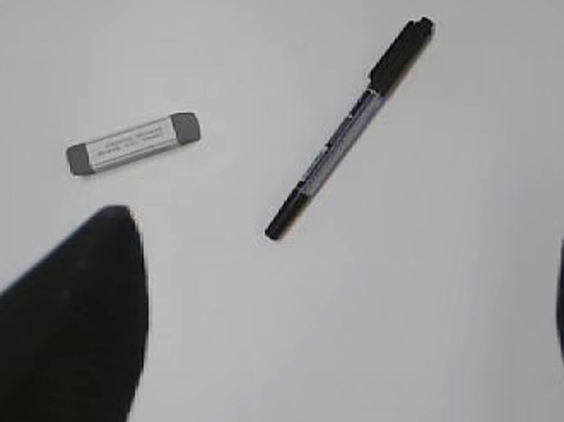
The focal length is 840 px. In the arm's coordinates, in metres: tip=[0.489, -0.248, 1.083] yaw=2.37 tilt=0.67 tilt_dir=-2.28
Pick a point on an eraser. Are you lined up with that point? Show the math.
Eraser: at (163, 134)
Going straight down, the gripper lands at: (376, 289)
Offset right in the image ~ -0.106 m
Offset up in the image ~ 0.076 m
Image right, in the arm's axes = (cos(yaw), sin(yaw)) = (cos(2.37), sin(2.37)) = (-0.717, 0.697)
Image up, in the arm's axes = (-sin(yaw), cos(yaw)) = (-0.697, -0.717)
Move = offset right * image right + offset up * image up = -0.106 * (-0.717, 0.697) + 0.076 * (-0.697, -0.717) = (0.023, -0.128) m
New position = tip + move = (0.489, -0.248) + (0.023, -0.128) = (0.512, -0.376) m
Distance to move = sqrt(0.023**2 + (-0.128)**2) = 0.130 m
Lined up (within 0.02 m)? 0.130 >= 0.02, so no
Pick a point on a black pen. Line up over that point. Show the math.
Black pen: at (414, 38)
Going straight down, the gripper lands at: (376, 289)
Offset right in the image ~ 0.022 m
Offset up in the image ~ 0.126 m
Image right, in the arm's axes = (cos(yaw), sin(yaw)) = (cos(2.37), sin(2.37)) = (-0.717, 0.697)
Image up, in the arm's axes = (-sin(yaw), cos(yaw)) = (-0.697, -0.717)
Move = offset right * image right + offset up * image up = 0.022 * (-0.717, 0.697) + 0.126 * (-0.697, -0.717) = (-0.104, -0.075) m
New position = tip + move = (0.489, -0.248) + (-0.104, -0.075) = (0.385, -0.323) m
Distance to move = sqrt((-0.104)**2 + (-0.075)**2) = 0.128 m
Lined up already (within 0.02 m)? 0.128 >= 0.02, so no
